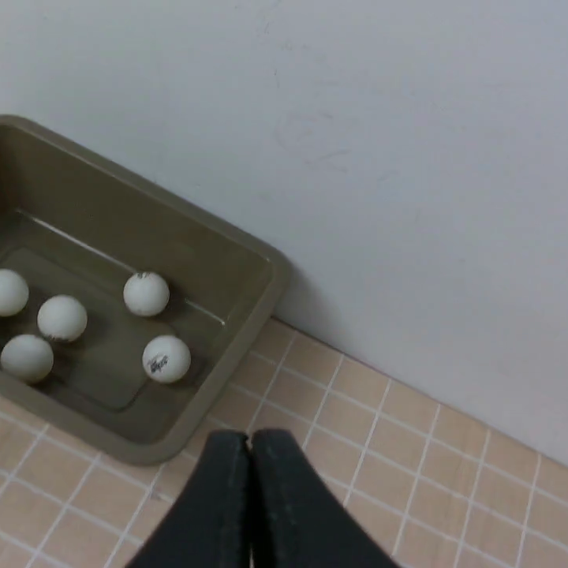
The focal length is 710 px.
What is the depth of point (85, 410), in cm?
57.6
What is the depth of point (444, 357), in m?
0.606
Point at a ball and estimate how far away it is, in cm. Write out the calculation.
Position in the image: (166, 353)
Edges: (142, 359), (190, 359)
Span in pixels = 190 - 142 = 48 px
Real span: about 3.9 cm
Distance from the camera = focal length * real span / span in pixels = 710 * 3.9 / 48 = 57.7 cm
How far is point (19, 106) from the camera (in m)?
0.622
